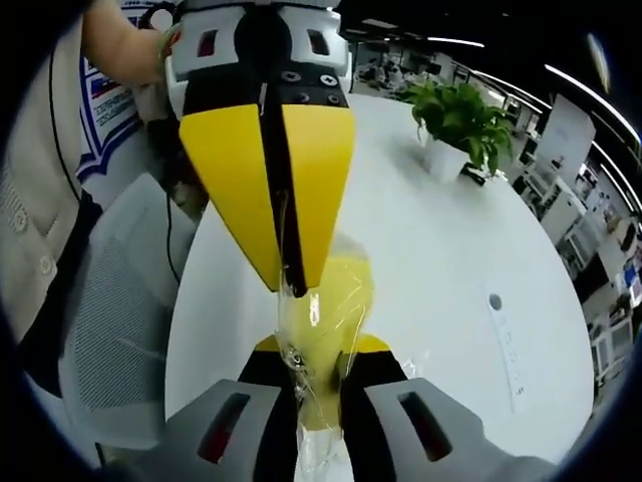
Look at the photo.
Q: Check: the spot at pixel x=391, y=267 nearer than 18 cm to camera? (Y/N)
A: N
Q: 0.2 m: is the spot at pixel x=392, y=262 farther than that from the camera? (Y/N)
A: Y
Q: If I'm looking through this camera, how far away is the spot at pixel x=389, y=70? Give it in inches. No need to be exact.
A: 156 in
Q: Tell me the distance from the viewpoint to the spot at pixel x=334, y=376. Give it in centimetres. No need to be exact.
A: 7 cm
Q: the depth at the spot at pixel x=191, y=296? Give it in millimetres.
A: 291 mm
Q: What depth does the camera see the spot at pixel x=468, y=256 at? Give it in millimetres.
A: 390 mm
